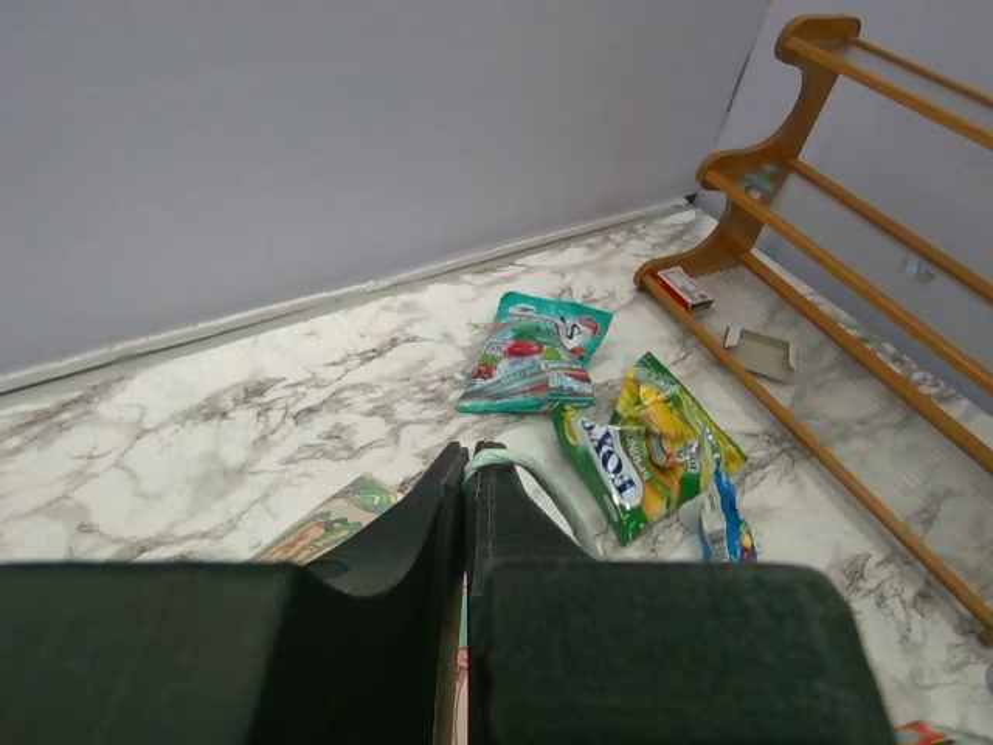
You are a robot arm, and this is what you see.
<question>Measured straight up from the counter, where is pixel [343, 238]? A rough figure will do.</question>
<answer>Around 58 millimetres</answer>
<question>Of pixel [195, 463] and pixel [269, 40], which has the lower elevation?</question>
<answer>Pixel [195, 463]</answer>
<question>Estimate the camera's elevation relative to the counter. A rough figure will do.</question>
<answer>Around 448 millimetres</answer>
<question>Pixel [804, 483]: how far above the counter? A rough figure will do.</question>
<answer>Around 0 millimetres</answer>
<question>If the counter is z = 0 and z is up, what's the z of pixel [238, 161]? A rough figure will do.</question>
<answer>Around 165 millimetres</answer>
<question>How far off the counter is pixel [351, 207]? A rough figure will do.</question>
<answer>Around 94 millimetres</answer>
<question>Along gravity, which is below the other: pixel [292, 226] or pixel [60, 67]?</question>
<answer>Pixel [292, 226]</answer>
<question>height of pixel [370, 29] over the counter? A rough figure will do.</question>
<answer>Around 265 millimetres</answer>
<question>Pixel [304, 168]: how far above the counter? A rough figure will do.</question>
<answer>Around 146 millimetres</answer>
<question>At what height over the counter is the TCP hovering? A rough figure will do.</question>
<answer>Around 327 millimetres</answer>
